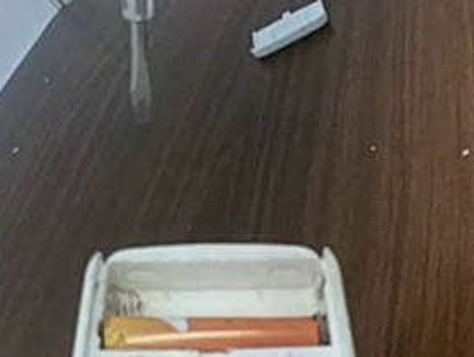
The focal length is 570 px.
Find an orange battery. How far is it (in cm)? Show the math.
Location: (125, 332)
Opposite edges: (104, 334), (319, 334)
Size in the image = 319 - 104 = 215 px
Real size ≈ 4.2 cm
Depth = focal length × real size / size in the image = 570 × 4.2 / 215 = 11.1 cm
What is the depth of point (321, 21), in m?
0.314
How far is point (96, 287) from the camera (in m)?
0.118
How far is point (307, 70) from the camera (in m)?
0.297
